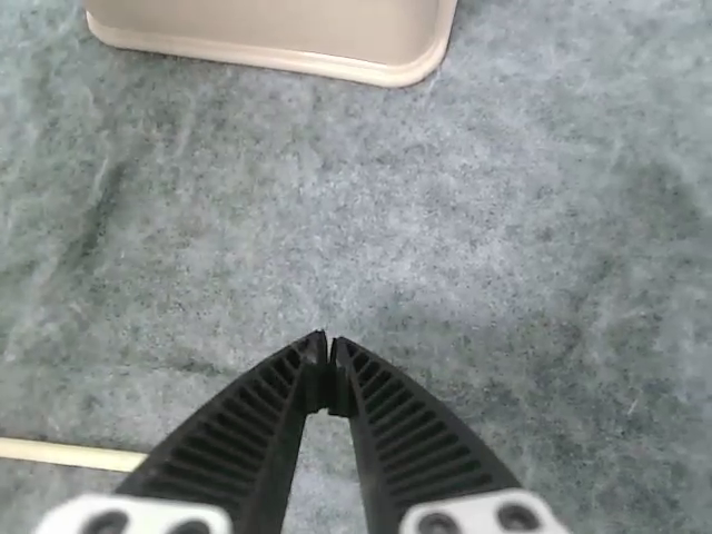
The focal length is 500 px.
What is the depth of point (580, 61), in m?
0.177
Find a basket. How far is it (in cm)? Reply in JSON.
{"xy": [279, 33], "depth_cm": 17.5}
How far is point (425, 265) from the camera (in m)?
0.163
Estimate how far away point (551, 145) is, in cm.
16.9
